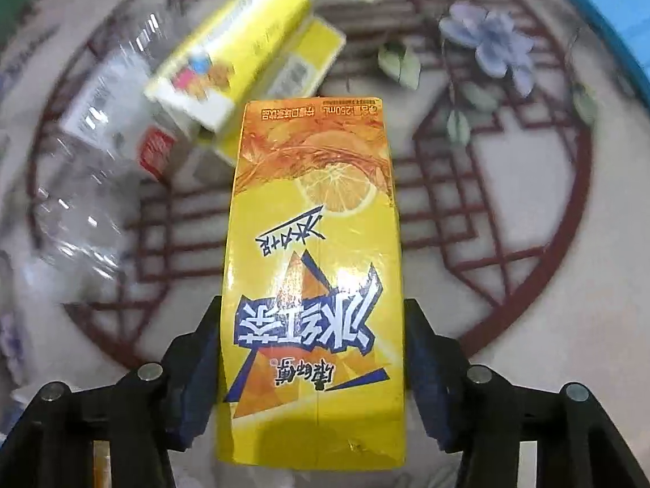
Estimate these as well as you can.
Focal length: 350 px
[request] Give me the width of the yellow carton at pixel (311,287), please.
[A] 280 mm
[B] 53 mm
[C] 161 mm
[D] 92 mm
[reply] B
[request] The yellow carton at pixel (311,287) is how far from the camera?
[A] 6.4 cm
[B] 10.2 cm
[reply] B
